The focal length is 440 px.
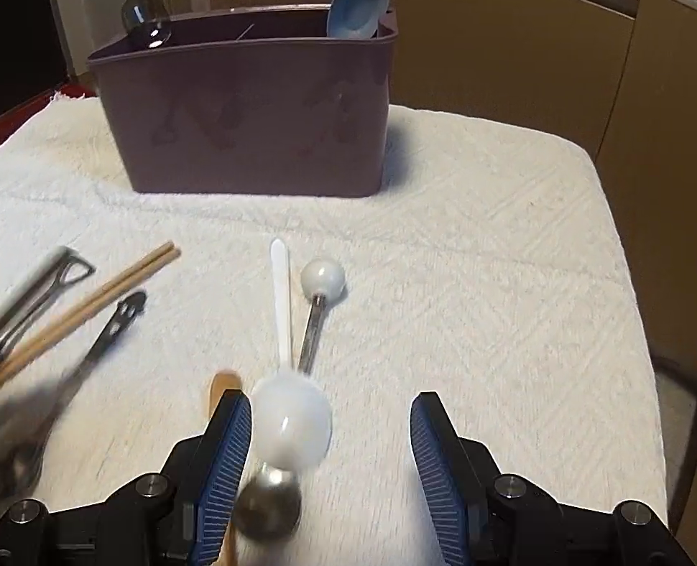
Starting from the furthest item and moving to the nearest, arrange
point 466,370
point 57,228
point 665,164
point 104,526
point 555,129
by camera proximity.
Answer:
1. point 555,129
2. point 665,164
3. point 57,228
4. point 466,370
5. point 104,526

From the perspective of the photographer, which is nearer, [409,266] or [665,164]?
[409,266]

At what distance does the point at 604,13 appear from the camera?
45.2 cm

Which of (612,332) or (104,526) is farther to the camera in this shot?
(612,332)

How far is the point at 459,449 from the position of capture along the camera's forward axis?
8.9 centimetres

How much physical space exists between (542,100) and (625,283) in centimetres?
49.1

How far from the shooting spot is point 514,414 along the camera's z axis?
0.588ft

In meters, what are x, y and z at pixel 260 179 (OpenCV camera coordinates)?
(-0.055, -0.066, 0.272)

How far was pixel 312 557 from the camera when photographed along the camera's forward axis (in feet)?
0.458

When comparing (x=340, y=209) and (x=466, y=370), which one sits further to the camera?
(x=340, y=209)

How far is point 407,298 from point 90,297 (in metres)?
0.174

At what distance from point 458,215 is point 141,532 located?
0.812ft

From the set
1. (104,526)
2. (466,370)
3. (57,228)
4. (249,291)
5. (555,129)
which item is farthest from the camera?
(555,129)

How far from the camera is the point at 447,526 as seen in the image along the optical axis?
2.89 inches

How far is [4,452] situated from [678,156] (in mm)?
783

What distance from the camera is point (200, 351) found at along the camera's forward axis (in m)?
0.200

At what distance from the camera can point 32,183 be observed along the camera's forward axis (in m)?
0.303

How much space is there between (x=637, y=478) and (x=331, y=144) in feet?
0.785

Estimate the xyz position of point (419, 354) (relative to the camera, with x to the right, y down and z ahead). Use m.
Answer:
(0.033, 0.033, 0.201)

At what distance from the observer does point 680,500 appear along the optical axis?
57.6 centimetres

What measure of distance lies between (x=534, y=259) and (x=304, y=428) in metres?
0.161

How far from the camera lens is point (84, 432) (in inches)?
6.58

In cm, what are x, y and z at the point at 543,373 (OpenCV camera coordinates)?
(9.2, 4.3, 19.2)
